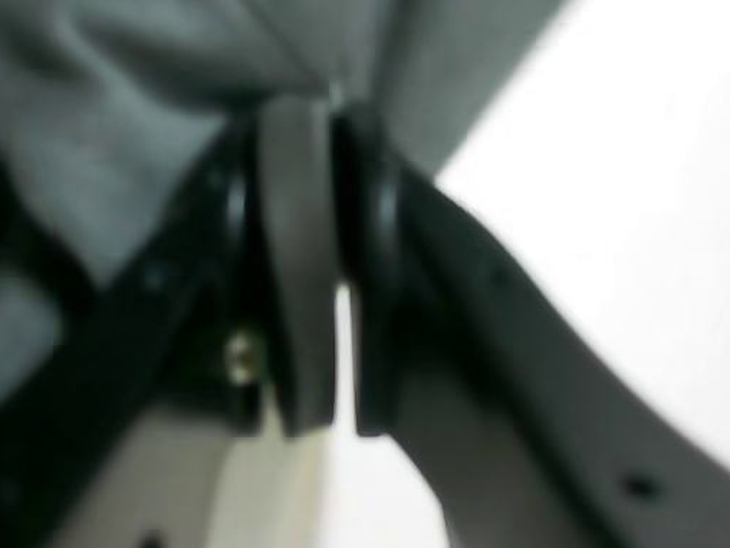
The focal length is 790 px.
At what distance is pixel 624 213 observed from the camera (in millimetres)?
138

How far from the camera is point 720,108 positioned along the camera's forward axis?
13.9 cm

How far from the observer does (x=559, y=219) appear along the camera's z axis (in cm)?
13.6

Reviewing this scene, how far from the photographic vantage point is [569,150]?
134mm

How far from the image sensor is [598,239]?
13.8cm

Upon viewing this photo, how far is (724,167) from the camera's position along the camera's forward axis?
141mm

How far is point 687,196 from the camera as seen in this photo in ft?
0.461
